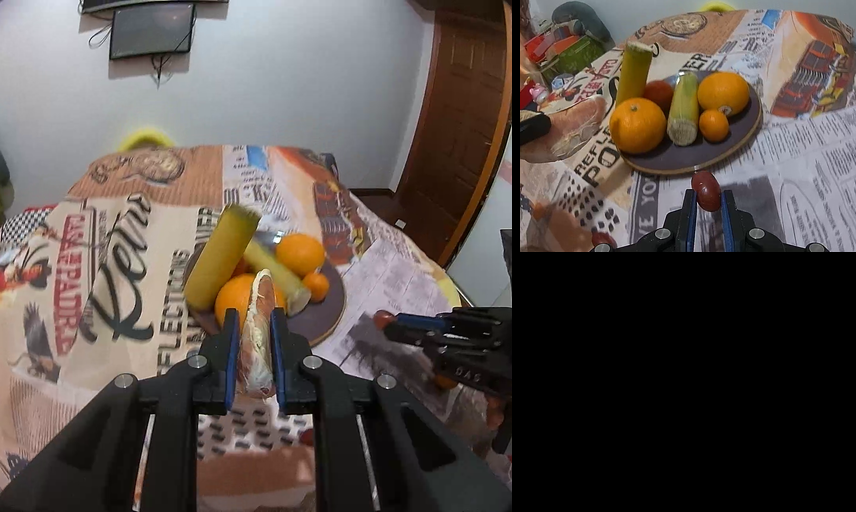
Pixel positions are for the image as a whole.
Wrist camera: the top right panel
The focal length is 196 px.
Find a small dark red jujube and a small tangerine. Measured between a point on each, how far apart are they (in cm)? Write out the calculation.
Small dark red jujube: at (707, 192), depth ≈ 11.6 cm
Small tangerine: at (713, 124), depth ≈ 20.3 cm
Gap across the image ≈ 5.2 cm
Depth gap = 20.3 − 11.6 = 8.7 cm
Distance = √(gap across the image² + depth gap²) = √(5.2² + 8.7²) = 10.1 cm
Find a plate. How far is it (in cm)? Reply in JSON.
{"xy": [744, 132], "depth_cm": 20.5}
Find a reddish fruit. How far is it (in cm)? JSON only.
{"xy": [658, 93], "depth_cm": 24.9}
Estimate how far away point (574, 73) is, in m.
1.14
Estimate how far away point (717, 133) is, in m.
0.20
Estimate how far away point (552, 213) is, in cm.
19.1
